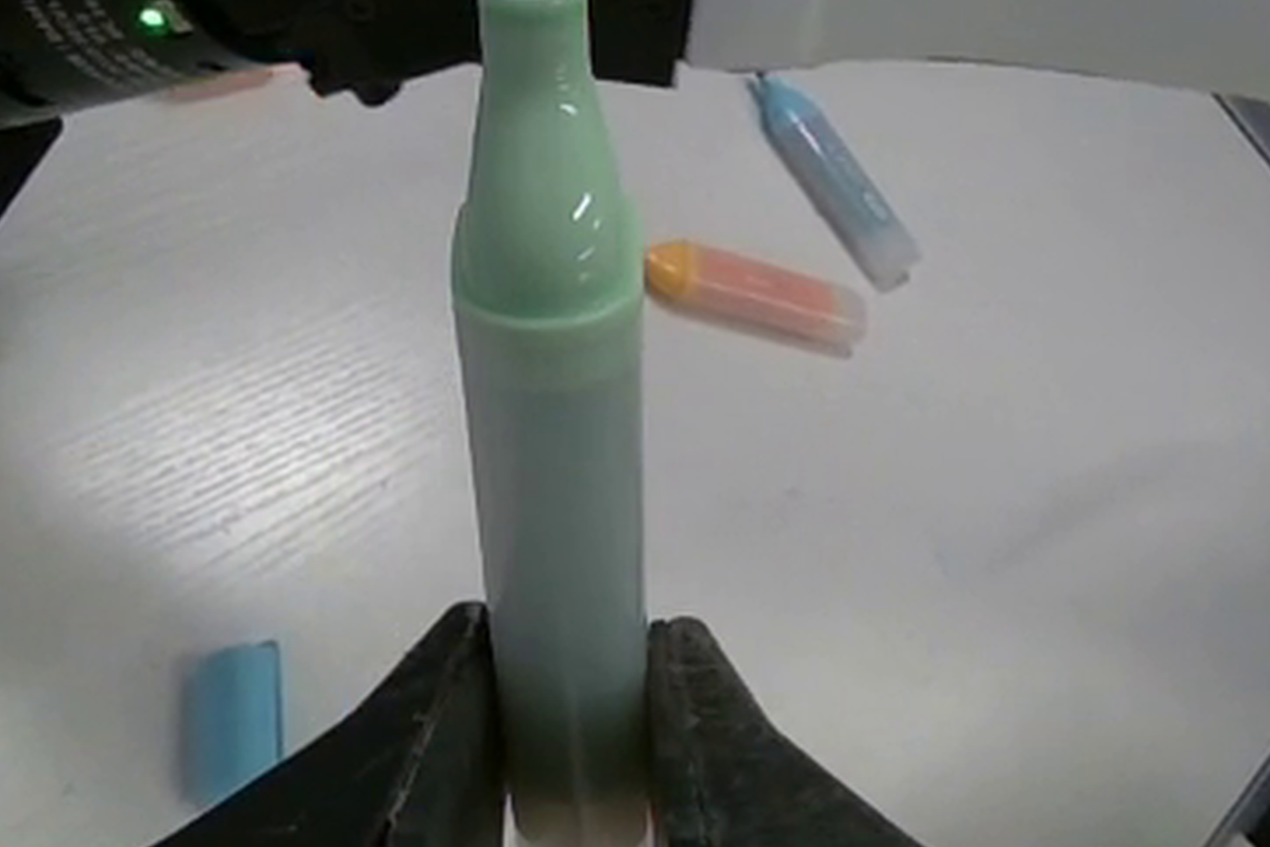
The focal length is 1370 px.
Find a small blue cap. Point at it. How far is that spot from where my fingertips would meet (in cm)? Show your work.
Where the fingertips would meet: at (578, 638), depth ≈ 14.9 cm
Small blue cap: at (239, 680), depth ≈ 35.7 cm
Ahead = object depth − fingertip depth = 35.7 − 14.9 = 20.8 cm
Right of the fingertips ≈ -9.7 cm
Down from the fingertips ≈ 3.4 cm
Distance = √(ahead² + right² + down²) = √(20.8² + (-9.7)² + 3.4²) = 23.2 cm
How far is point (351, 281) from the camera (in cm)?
44.0
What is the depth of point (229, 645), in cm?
37.5
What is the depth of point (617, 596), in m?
0.116
